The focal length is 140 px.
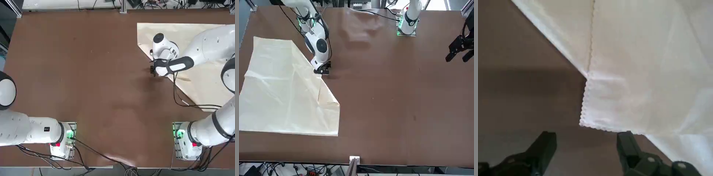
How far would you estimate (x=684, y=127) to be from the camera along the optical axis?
0.236m

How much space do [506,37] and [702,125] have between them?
0.313 metres

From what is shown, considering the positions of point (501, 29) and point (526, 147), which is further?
point (526, 147)

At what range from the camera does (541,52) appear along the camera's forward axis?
14.7 cm

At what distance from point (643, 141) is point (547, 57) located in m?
0.187

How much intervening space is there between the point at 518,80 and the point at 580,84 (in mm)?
66

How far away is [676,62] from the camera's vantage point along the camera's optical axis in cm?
19.7

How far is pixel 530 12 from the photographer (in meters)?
0.133

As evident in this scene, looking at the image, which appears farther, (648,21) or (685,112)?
(685,112)

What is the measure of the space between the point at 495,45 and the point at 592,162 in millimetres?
187

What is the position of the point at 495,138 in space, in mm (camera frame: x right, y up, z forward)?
(-113, -54, 156)

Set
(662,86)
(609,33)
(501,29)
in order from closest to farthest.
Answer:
(501,29) → (609,33) → (662,86)

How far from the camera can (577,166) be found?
19.9 centimetres

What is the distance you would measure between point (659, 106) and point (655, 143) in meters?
0.067

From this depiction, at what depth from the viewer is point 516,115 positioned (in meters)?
0.157

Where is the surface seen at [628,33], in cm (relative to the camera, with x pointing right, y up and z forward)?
(3.8, 6.6, 16.7)

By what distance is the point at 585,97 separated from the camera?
0.571 ft

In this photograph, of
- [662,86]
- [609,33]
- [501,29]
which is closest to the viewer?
[501,29]

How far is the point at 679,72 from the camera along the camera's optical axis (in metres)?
0.203

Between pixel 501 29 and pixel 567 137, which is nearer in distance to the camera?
pixel 501 29

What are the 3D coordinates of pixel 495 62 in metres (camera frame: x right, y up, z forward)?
(-0.099, 0.027, 0.138)

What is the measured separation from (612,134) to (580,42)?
0.427 ft

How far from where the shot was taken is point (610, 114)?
0.190 metres
